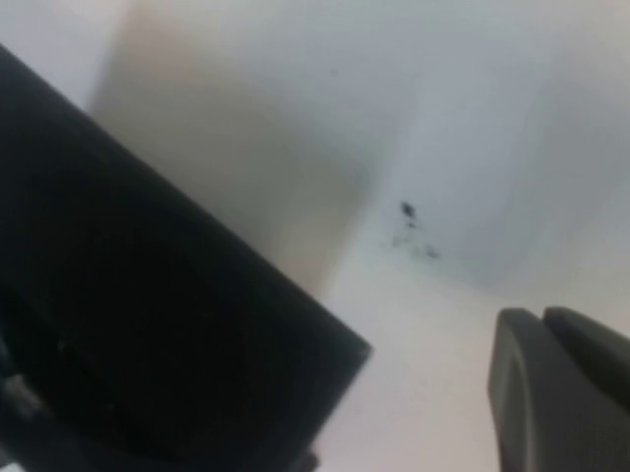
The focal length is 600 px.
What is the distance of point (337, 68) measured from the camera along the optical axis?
0.585 ft

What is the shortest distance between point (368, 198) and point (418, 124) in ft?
0.09

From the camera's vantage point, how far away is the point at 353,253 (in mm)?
185

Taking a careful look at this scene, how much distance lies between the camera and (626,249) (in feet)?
0.48

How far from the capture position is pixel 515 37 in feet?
0.51

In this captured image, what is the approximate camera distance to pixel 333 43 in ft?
0.58

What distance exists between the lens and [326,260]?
191 mm

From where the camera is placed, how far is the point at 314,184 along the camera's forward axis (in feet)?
0.62

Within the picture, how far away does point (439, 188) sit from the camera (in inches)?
6.63

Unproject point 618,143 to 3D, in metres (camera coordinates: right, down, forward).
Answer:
(0.074, -0.026, 0.145)

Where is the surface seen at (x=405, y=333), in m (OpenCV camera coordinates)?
(0.028, 0.026, 0.180)

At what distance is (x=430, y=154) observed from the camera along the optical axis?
6.63 inches

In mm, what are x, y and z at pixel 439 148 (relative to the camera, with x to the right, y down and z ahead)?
(35, -28, 167)
